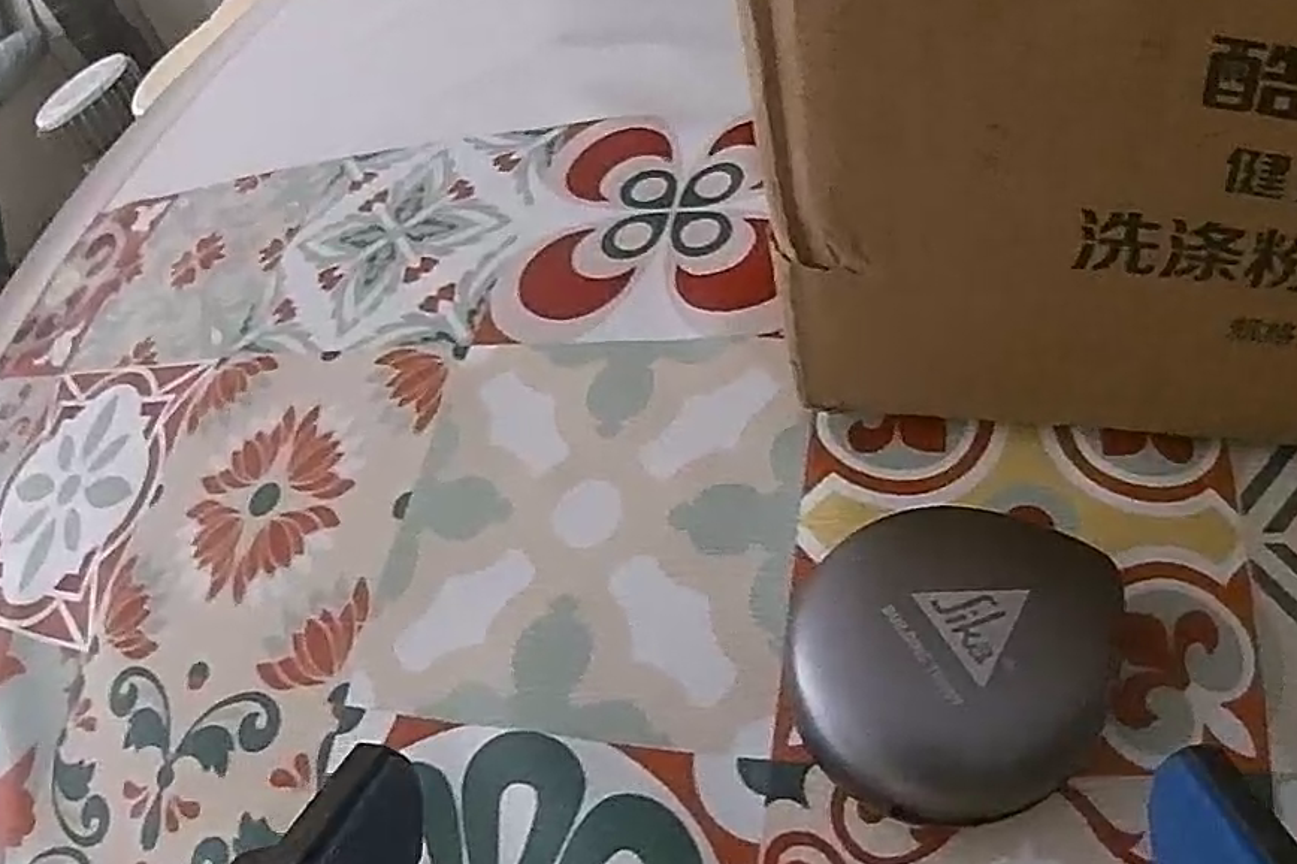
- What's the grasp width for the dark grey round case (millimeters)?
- The physical width of the dark grey round case comes out to 52 millimeters.
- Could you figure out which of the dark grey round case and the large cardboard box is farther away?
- Checking the dark grey round case against the large cardboard box, the farther from the camera turns out to be the dark grey round case.
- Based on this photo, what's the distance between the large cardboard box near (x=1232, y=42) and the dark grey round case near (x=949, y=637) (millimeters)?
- As the crow flies, the large cardboard box near (x=1232, y=42) to the dark grey round case near (x=949, y=637) is 98 millimeters.
